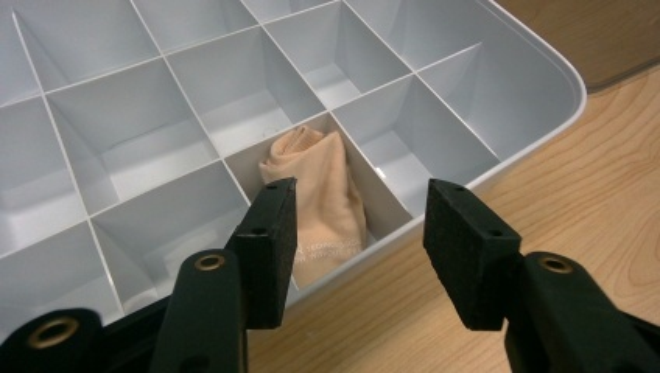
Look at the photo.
### Tell me how far it is between the spot at x=173, y=207 and the spot at x=397, y=140. (Unit: inches) Digits only.
6.0

### How much is the distance from the spot at x=444, y=142 to the spot at x=56, y=17? (Unit: inches) Digits only.
10.3

### Now determine: the spot at x=305, y=177 or the spot at x=397, y=140, which is farther from the camera?
spot at x=397, y=140

### How much farther into the scene does the spot at x=56, y=17 lie than the spot at x=173, y=207? (Unit: inches) Digits only.
1.8

### Depth to the spot at x=181, y=246, please. (Unit: inches) Digits only.
7.7

### Checking: how far is the spot at x=91, y=95 from the spot at x=181, y=246? (Unit: inches) Digits only.
3.8

### Is the gap between the camera and the spot at x=91, y=95 smaller than 10 inches? True or false?
true

